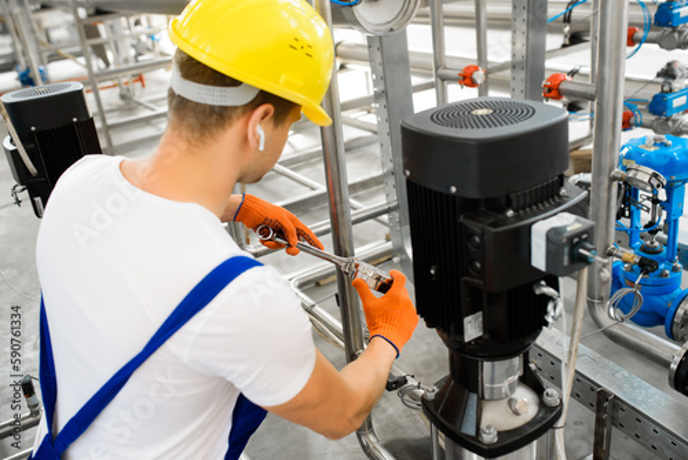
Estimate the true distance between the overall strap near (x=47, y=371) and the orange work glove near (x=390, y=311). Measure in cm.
About 56.7 cm
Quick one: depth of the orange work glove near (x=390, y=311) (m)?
About 1.590 m
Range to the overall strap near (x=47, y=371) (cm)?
About 152.9 cm
